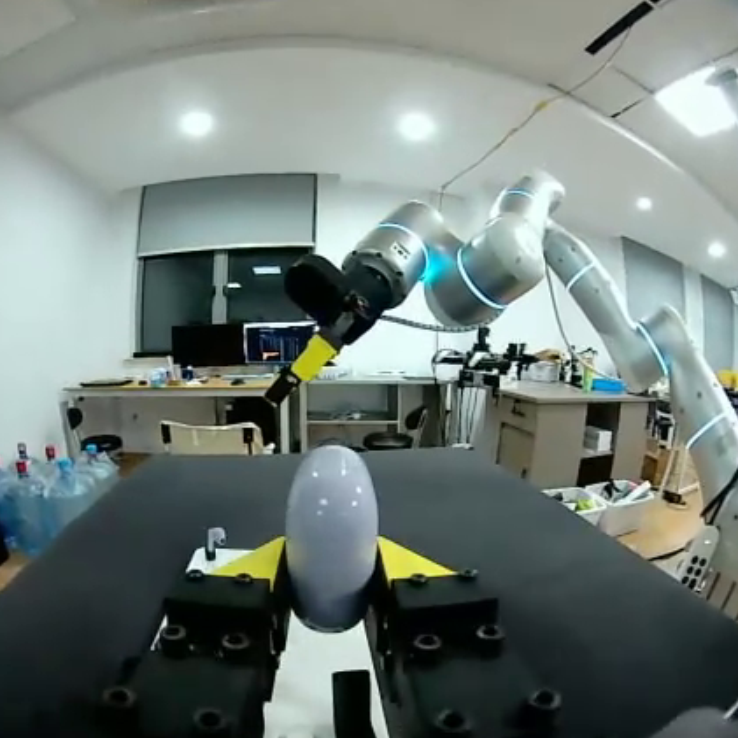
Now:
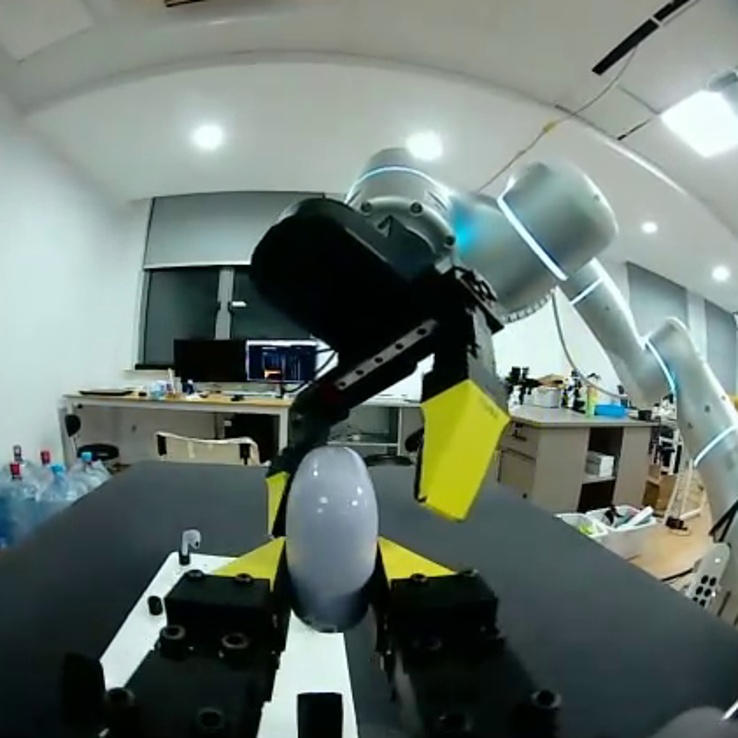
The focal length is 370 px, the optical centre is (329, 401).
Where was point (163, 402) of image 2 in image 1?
[164, 389]
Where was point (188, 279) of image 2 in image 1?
[182, 264]
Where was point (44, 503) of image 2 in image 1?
[52, 499]
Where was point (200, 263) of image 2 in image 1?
[194, 249]
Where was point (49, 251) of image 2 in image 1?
[42, 247]
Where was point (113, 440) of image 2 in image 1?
[115, 430]
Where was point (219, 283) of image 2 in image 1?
[214, 267]
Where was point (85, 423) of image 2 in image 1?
[86, 415]
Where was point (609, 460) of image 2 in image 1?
[607, 435]
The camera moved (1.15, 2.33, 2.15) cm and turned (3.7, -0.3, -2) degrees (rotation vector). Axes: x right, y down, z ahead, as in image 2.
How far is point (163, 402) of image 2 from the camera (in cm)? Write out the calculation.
In image 1: (164, 389)
Lens distortion: too large to triangulate
Depth ≈ 214.8 cm
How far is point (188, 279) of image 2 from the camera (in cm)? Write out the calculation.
In image 1: (182, 264)
Lens distortion: too large to triangulate
Depth ≈ 287.6 cm
